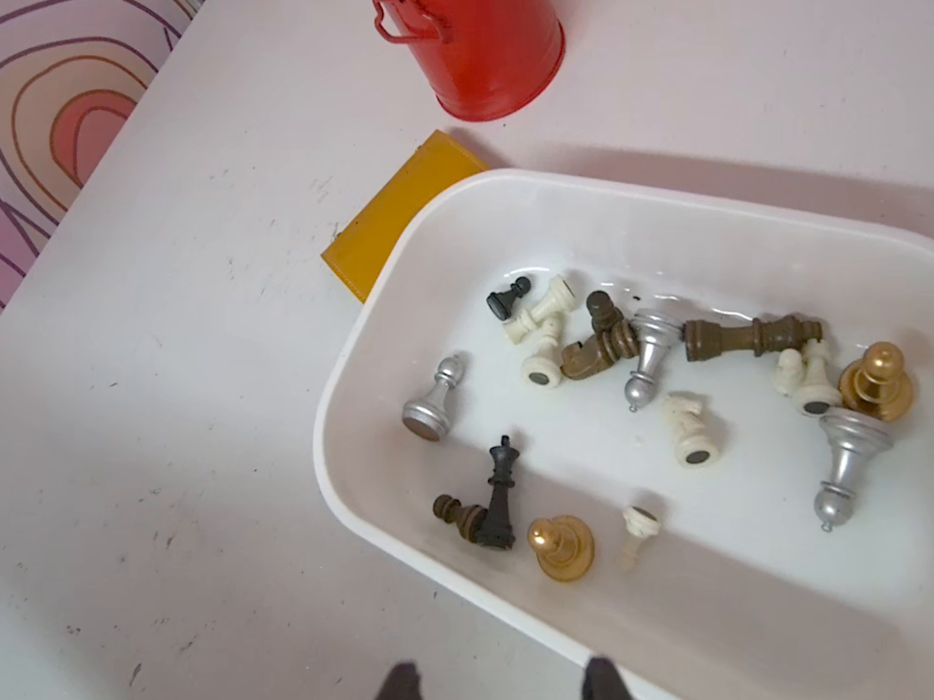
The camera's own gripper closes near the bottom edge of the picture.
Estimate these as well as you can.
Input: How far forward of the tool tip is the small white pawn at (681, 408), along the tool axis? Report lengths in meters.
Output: 0.18 m
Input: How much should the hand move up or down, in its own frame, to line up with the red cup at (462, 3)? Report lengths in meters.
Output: up: 0.08 m
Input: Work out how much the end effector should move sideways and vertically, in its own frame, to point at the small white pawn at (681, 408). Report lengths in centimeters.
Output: right: 8 cm and down: 7 cm
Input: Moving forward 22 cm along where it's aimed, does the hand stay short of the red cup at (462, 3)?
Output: yes
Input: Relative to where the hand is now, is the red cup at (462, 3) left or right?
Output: left
